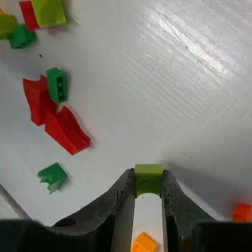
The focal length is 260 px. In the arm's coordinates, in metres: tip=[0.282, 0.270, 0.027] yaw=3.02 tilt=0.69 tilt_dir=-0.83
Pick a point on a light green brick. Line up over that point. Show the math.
Light green brick: at (147, 178)
Where the gripper would land: (148, 175)
Gap right in the picture ≈ 0.004 m
Gap up in the picture ≈ 0.002 m
Picture right, in the arm's axes = (cos(yaw), sin(yaw)) = (cos(3.02), sin(3.02)) = (-0.993, 0.121)
Picture up, in the arm's axes = (-sin(yaw), cos(yaw)) = (-0.121, -0.993)
Move = gap right * picture right + gap up * picture up = 0.004 * (-0.993, 0.121) + 0.002 * (-0.121, -0.993) = (-0.004, -0.002) m
New position = tip + move = (0.282, 0.270) + (-0.004, -0.002) = (0.278, 0.268) m
Distance to move = sqrt((-0.004)^2 + (-0.002)^2) = 0.004 m
Lined up to begin with (within 0.02 m)? 0.004 < 0.02, so yes
